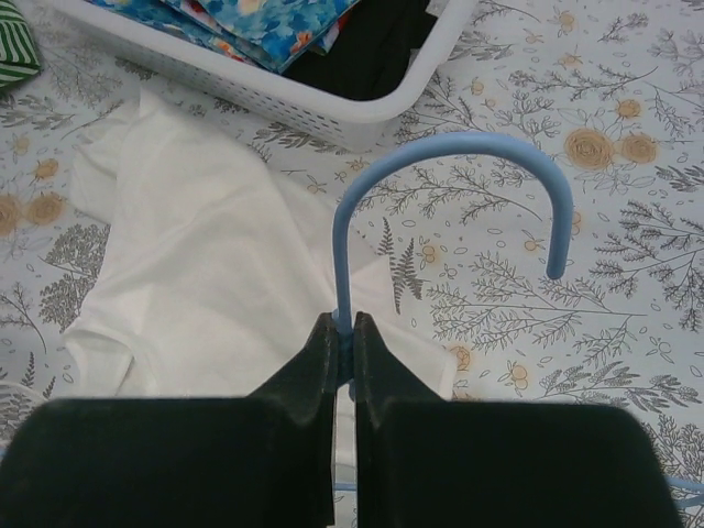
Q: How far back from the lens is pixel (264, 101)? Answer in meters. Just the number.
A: 0.324
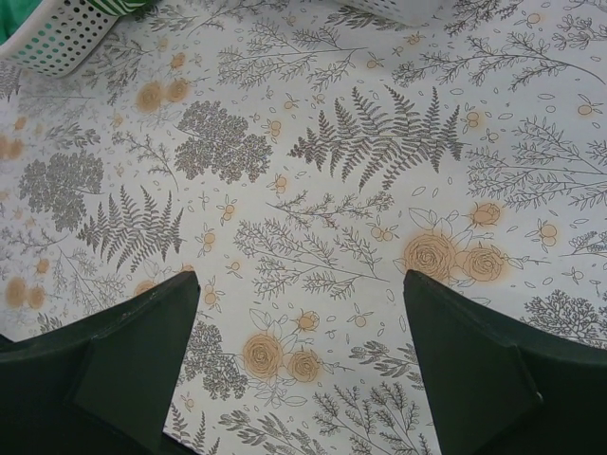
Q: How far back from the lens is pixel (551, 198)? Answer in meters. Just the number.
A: 0.280
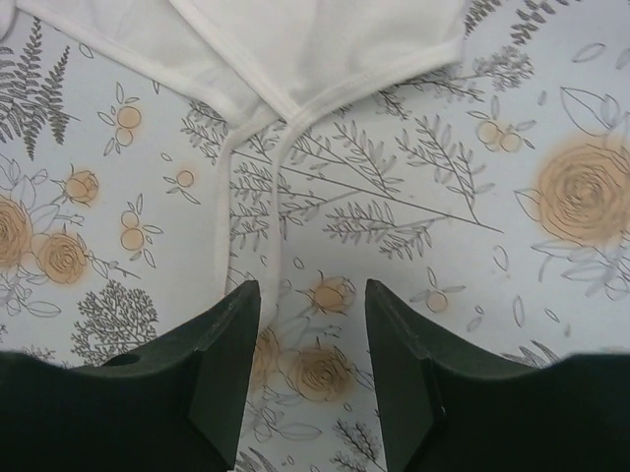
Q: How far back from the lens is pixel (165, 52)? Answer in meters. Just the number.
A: 0.186
